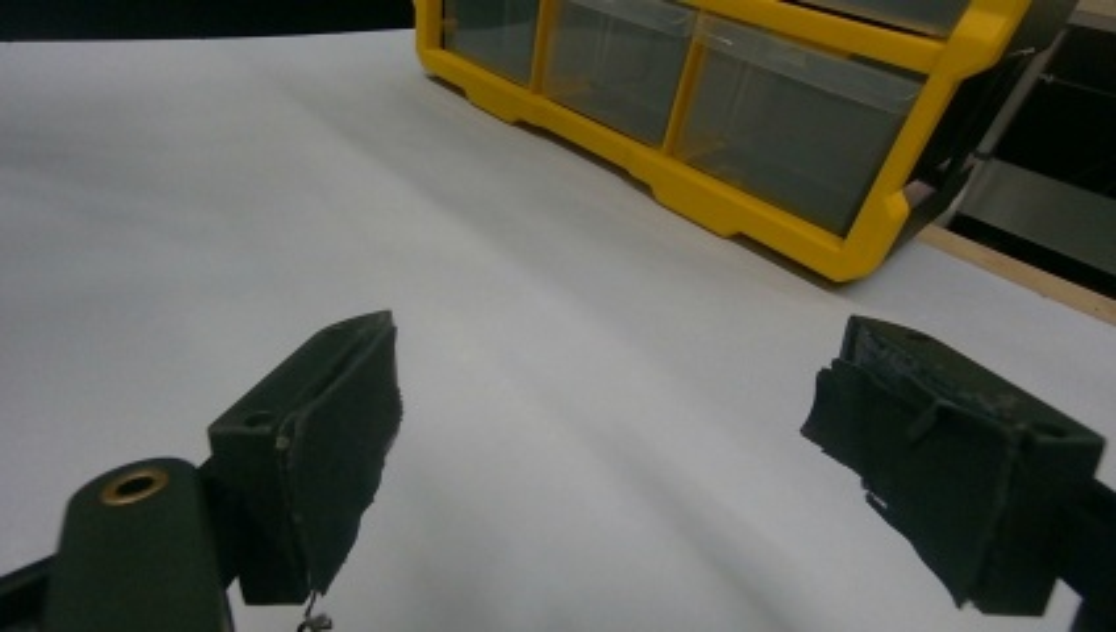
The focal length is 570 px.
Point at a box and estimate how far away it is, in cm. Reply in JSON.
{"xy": [796, 114], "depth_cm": 28.8}
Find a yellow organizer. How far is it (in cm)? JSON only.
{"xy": [854, 80], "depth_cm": 25.7}
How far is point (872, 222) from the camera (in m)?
0.270
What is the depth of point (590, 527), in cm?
17.3
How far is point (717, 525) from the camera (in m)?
0.179
